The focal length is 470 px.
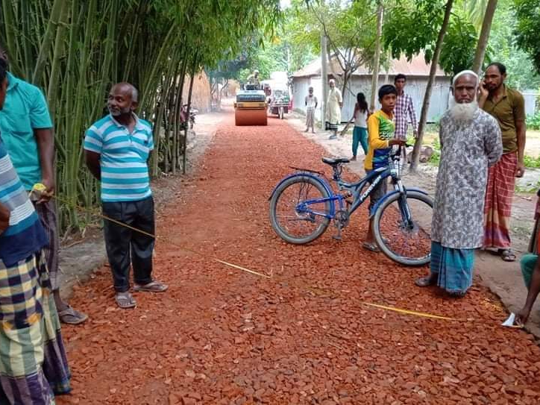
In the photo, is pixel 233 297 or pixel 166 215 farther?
pixel 166 215

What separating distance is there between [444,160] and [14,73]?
3.36 m

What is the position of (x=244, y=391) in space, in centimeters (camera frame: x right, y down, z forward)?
(-14, 103, 257)

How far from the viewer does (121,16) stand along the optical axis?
5437mm

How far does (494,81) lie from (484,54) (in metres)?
1.87

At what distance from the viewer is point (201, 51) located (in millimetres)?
8226

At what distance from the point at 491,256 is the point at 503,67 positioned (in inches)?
71.9

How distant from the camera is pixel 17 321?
211 cm

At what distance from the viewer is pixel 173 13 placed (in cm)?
540

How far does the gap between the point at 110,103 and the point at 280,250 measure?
230 cm

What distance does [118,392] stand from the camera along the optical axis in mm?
2590

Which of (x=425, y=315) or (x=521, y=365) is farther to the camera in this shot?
(x=425, y=315)

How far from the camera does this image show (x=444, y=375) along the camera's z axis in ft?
8.70

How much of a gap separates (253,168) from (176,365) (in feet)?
24.8

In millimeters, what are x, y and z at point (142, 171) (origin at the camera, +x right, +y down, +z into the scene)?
(-933, -231, 3505)

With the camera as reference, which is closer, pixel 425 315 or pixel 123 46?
pixel 425 315

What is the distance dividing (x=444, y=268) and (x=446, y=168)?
2.57 feet

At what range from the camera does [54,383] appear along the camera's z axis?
99.7 inches

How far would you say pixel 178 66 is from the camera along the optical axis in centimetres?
843

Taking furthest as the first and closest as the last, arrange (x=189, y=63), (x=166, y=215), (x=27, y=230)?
(x=189, y=63) > (x=166, y=215) > (x=27, y=230)

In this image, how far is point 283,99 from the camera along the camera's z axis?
28.3 meters

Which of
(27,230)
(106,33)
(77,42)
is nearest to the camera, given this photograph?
(27,230)

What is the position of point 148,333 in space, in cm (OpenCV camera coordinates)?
(-82, 89, 322)
